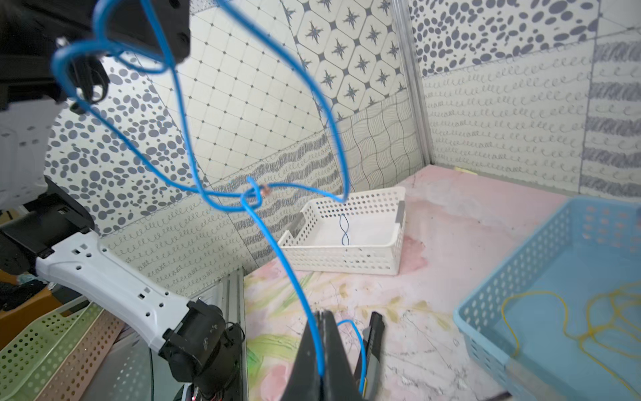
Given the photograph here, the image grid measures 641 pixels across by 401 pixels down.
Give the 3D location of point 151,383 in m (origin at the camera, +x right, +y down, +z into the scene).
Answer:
(-0.339, 0.356, 0.457)

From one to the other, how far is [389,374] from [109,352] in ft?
2.311

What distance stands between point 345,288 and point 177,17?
0.465m

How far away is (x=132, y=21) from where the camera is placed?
0.119m

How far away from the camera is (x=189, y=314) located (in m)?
0.358

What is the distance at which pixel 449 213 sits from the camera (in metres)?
0.543

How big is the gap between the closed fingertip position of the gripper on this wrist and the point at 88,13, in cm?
18.3

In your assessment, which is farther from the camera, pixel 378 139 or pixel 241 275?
pixel 378 139

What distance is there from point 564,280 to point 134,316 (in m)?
0.623

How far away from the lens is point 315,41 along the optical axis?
599mm

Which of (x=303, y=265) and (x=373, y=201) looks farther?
(x=373, y=201)

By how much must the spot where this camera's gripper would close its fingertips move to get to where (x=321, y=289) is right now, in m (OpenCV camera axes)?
(0.009, 0.144, 0.404)

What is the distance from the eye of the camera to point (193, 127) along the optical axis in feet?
1.816

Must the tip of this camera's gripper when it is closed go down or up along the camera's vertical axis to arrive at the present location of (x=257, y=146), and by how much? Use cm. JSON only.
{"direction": "up", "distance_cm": 17.7}

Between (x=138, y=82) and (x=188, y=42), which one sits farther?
(x=138, y=82)

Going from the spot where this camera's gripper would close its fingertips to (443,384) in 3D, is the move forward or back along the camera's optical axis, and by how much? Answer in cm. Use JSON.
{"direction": "forward", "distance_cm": 19.3}

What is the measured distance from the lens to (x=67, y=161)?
495 mm

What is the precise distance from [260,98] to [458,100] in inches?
21.29

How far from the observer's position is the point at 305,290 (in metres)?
0.513

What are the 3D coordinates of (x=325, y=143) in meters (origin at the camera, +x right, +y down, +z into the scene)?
(0.023, -0.148, 0.679)

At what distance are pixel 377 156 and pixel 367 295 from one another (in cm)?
45.2

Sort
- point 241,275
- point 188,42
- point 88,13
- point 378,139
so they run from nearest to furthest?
point 88,13, point 188,42, point 241,275, point 378,139

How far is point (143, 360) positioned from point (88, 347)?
0.146 m

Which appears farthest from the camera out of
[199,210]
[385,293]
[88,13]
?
[199,210]

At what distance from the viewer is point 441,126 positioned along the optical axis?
71.0 centimetres

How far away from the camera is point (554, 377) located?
0.835 feet

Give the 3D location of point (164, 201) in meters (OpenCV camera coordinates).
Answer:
(-0.395, 0.013, 0.578)
